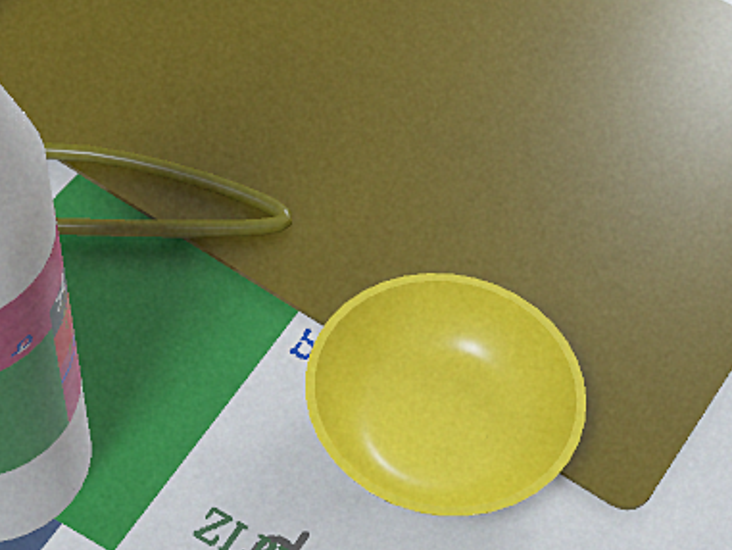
Q: What's the camera's distance to the bowl at <444, 395>?
A: 48.1cm.
Q: Is it the spot at <33, 185> or the spot at <189, 112> that's farther from the camera?
A: The spot at <189, 112>.
Q: What's the depth to the spot at <354, 300>?
A: 47.7cm.
Q: For the log: distance between the bowl at <444, 395> and the spot at <561, 312>?
A: 5.8cm.
Q: Distance between the spot at <519, 454> and the spot at <354, 300> please
A: 7.3cm.
Q: I need the actual distance from the spot at <33, 185> to the spot at <446, 116>, not the on-screen one.
A: 24.2cm.
